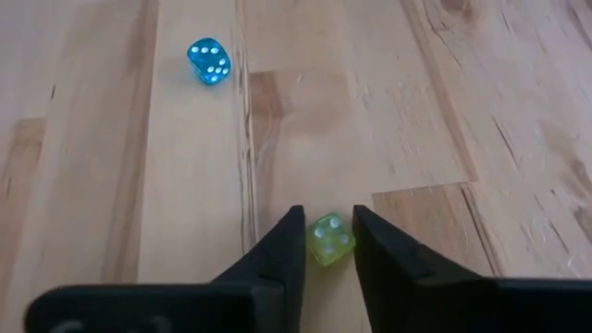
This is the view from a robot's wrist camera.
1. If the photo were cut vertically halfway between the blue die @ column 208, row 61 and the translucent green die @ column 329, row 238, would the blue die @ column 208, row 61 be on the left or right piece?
Left
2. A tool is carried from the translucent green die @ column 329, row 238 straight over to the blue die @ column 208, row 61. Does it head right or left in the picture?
Left
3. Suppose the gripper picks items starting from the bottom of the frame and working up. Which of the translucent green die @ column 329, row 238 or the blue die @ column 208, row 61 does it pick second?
The blue die
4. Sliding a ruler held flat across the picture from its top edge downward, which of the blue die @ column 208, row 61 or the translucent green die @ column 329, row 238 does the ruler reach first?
The blue die
